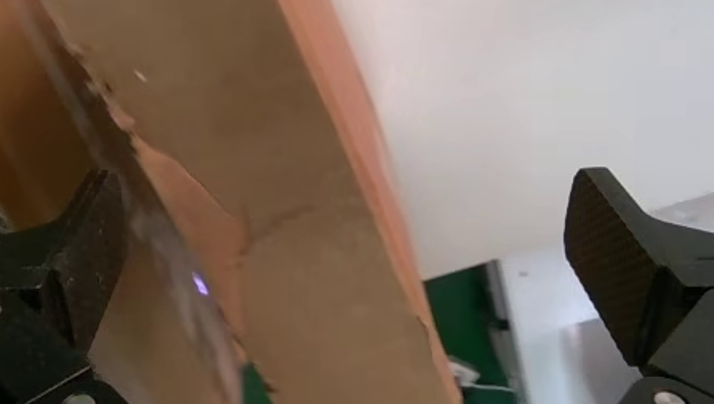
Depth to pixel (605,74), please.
464 millimeters.
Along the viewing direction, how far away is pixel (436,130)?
472 millimeters.
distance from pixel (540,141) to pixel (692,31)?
115 millimeters.
